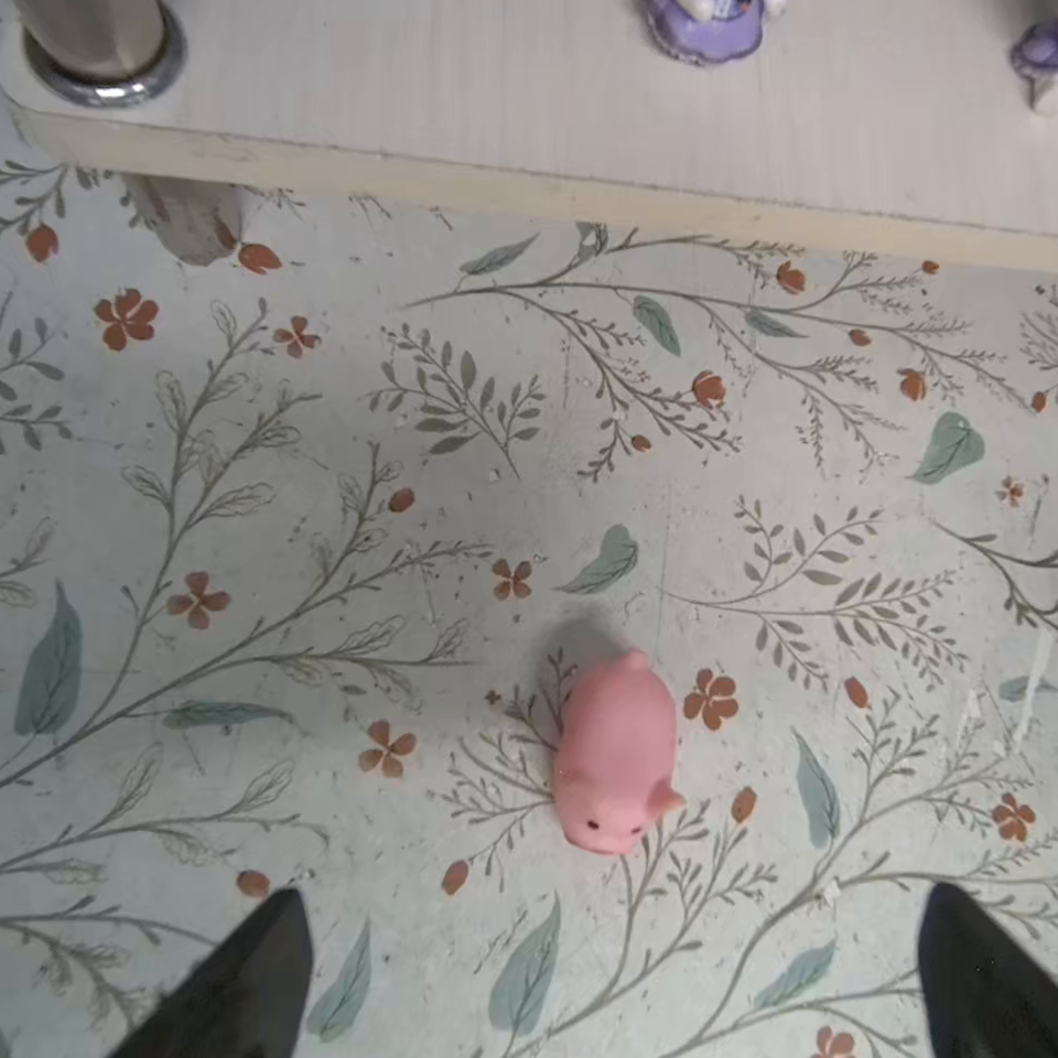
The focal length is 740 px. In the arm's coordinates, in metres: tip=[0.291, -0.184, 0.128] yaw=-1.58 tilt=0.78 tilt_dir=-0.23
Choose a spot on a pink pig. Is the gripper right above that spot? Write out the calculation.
Pink pig: pixel (616, 755)
Spot straight below the gripper: (516, 836)
Offset right in the picture ≈ 0.023 m
Offset up in the picture ≈ 0.019 m
Picture right, in the arm's axes = (cos(yaw), sin(yaw)) = (cos(-1.58), sin(-1.58)) = (-0.009, -1.000)
Picture up, in the arm's axes = (-sin(yaw), cos(yaw)) = (1.000, -0.009)
Move = offset right × picture right + offset up × picture up = 0.023 × (-0.009, -1.000) + 0.019 × (1.000, -0.009) = (0.019, -0.023) m
Target = tip + move = (0.291, -0.184) + (0.019, -0.023) = (0.310, -0.207) m
Length of the move = √(0.019² + (-0.023)²) = 0.030 m
Lined up (within 0.02 m)? 0.030 ≥ 0.02, so no
